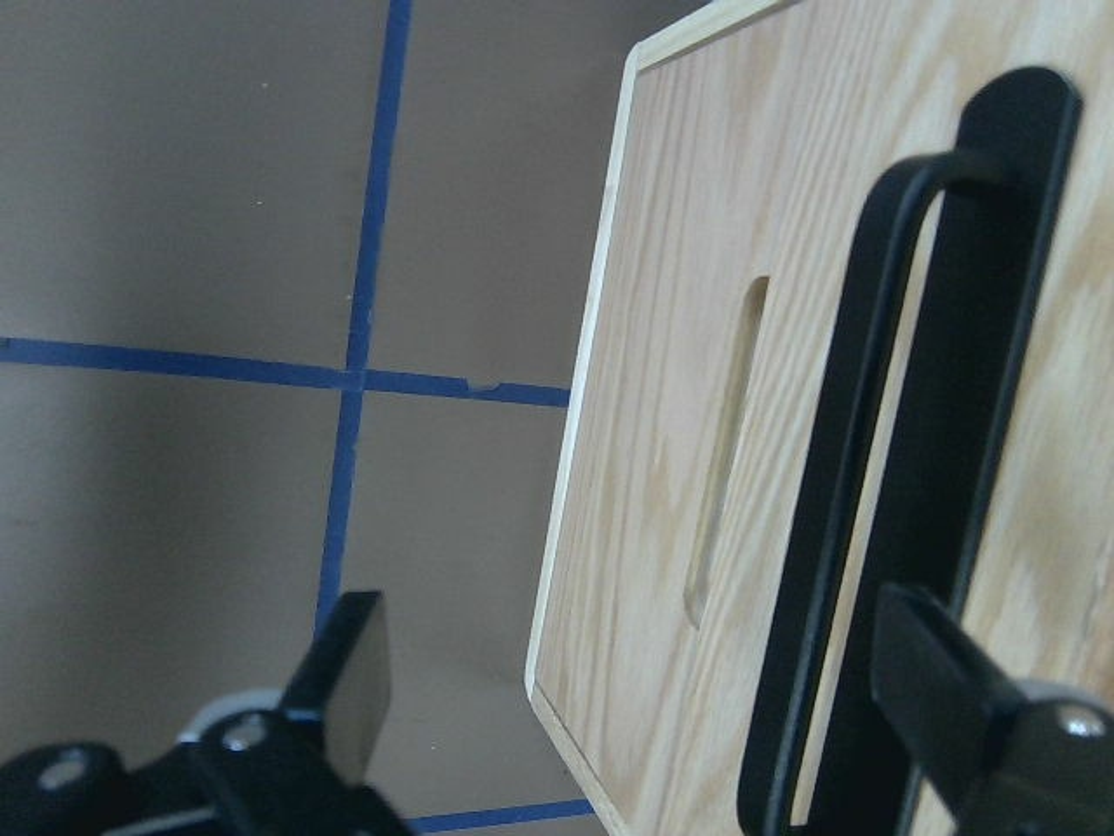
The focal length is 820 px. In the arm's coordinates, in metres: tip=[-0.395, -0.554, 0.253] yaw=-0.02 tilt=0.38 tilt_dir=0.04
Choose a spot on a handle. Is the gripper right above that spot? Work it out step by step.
Handle: pixel (1003, 173)
Where the gripper would land: (411, 408)
Offset right in the image ≈ 0.088 m
Offset up in the image ≈ 0.085 m
Image right, in the arm's axes = (cos(yaw), sin(yaw)) = (cos(-0.02), sin(-0.02)) = (1.000, -0.020)
Image up, in the arm's axes = (-sin(yaw), cos(yaw)) = (0.020, 1.000)
Move = offset right × image right + offset up × image up = 0.088 × (1.000, -0.020) + 0.085 × (0.020, 1.000) = (0.090, 0.083) m
Goal = tip + move = (-0.395, -0.554) + (0.090, 0.083) = (-0.305, -0.471) m
Length of the move = √(0.090² + 0.083²) = 0.122 m
Lined up (within 0.02 m)? 0.122 ≥ 0.02, so no
